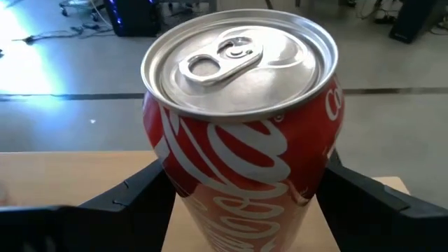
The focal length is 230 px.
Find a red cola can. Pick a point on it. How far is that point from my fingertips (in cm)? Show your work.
Where the fingertips would meet: at (249, 165), depth ≈ 10.9 cm
Red cola can: at (243, 105), depth ≈ 5.9 cm
Forward = object depth − fingertip depth = 5.9 − 10.9 = -5.0 cm
Right of the fingertips ≈ -0.7 cm
Down from the fingertips ≈ -2.4 cm
Straight-line distance = √(forward² + right² + down²) = √((-5.0)² + (-0.7)² + (-2.4)²) = 5.6 cm
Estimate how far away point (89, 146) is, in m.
1.54
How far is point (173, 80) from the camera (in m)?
0.07
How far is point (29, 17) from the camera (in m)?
2.94
